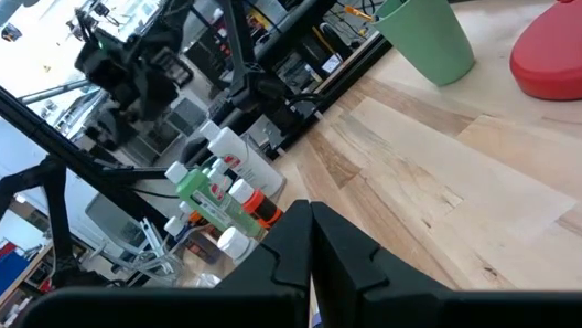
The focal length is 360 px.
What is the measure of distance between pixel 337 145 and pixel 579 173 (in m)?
0.350

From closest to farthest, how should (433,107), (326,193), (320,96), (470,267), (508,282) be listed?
1. (508,282)
2. (470,267)
3. (433,107)
4. (326,193)
5. (320,96)

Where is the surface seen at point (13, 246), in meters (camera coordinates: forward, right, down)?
(3.016, -2.399, 0.716)

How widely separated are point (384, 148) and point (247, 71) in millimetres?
335

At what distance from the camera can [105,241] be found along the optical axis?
3.382 m

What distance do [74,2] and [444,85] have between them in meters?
4.949

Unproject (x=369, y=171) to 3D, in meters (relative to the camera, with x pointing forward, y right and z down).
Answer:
(0.457, 0.099, 0.009)

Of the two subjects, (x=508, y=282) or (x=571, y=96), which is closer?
(x=508, y=282)

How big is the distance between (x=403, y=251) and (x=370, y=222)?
0.065m

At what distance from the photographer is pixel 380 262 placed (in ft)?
0.226

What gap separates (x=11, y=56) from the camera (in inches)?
155.37

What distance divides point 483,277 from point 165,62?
1.529 feet

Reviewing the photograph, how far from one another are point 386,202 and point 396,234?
0.051 meters

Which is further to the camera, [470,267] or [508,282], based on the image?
[470,267]

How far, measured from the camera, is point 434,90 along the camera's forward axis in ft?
1.578

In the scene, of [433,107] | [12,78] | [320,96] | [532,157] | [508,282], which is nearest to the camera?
[508,282]

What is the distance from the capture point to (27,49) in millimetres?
4009

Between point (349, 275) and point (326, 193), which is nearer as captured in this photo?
point (349, 275)

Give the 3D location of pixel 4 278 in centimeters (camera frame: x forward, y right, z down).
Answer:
(269.8, -221.2, 88.7)

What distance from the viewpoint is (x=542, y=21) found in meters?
0.364

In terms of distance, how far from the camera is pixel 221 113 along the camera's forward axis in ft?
3.418

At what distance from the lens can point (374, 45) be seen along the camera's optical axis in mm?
765

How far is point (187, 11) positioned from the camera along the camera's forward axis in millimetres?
666
